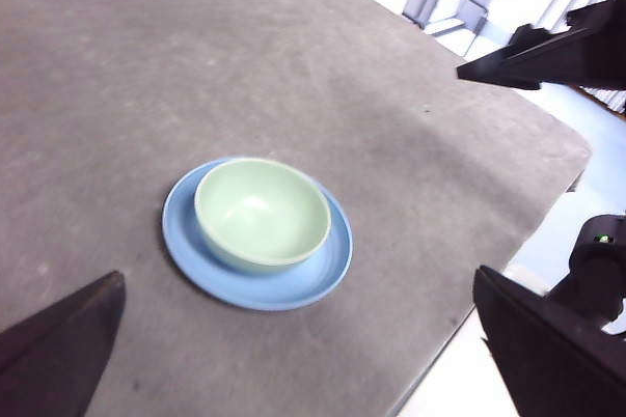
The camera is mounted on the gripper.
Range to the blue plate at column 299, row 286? roughly 47.0 cm
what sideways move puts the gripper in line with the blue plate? 0.3 cm to the left
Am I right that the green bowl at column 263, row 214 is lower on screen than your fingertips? no
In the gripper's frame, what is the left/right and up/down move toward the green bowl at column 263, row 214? 4.4 cm to the left / 15.9 cm down
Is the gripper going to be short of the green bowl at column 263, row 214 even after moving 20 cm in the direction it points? yes
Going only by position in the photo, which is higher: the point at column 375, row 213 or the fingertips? the point at column 375, row 213
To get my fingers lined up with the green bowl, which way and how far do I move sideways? 4.4 cm to the left
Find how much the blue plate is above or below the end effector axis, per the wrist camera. 20.4 cm down
